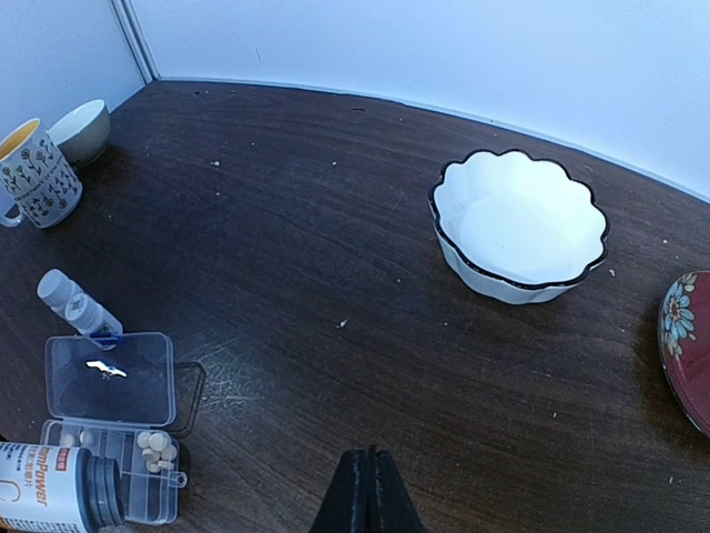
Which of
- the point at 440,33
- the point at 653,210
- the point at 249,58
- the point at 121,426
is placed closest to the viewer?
the point at 121,426

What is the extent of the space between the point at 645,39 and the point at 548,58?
0.364ft

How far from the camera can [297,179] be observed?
36.4 cm

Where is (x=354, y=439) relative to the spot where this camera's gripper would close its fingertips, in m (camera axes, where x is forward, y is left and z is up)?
(0.125, 0.005, -0.054)

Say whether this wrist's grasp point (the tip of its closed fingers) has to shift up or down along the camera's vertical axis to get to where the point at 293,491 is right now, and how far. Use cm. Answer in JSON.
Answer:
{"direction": "down", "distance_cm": 8.4}

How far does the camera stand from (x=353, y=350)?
0.253 metres

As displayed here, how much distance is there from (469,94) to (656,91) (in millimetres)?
221

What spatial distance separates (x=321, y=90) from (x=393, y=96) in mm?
100

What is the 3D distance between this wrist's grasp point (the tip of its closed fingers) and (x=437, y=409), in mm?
144

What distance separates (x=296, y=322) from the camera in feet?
0.883

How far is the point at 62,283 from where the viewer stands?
243mm

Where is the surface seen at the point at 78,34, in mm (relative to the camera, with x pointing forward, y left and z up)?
(465, 519, 420)

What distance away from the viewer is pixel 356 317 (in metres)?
0.268

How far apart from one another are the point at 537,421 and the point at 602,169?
0.287 metres

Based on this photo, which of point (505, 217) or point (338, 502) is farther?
point (505, 217)

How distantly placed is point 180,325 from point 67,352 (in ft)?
0.420

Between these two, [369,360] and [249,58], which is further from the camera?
[249,58]

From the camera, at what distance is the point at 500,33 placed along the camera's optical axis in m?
0.334

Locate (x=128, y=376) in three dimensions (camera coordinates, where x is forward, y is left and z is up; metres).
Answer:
(0.250, 0.184, -0.089)

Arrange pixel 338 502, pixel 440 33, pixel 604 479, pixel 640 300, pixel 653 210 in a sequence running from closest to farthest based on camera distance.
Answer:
pixel 338 502 < pixel 604 479 < pixel 640 300 < pixel 653 210 < pixel 440 33

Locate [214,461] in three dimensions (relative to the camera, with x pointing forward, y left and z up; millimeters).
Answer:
(212, 96, -130)

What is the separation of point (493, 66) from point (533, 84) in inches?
1.96

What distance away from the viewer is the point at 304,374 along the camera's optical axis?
245 mm

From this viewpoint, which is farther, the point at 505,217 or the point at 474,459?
the point at 505,217

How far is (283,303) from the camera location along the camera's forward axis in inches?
11.01

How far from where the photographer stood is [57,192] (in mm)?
349

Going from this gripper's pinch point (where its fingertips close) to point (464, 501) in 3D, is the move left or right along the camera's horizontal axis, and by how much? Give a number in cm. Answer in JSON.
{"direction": "right", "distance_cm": 6.0}
